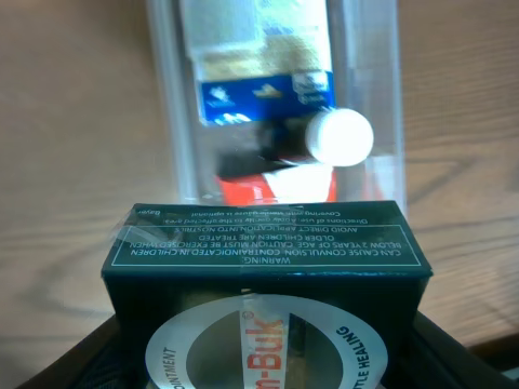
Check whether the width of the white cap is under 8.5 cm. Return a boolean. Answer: True
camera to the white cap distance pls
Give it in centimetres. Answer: Roughly 17.9 cm
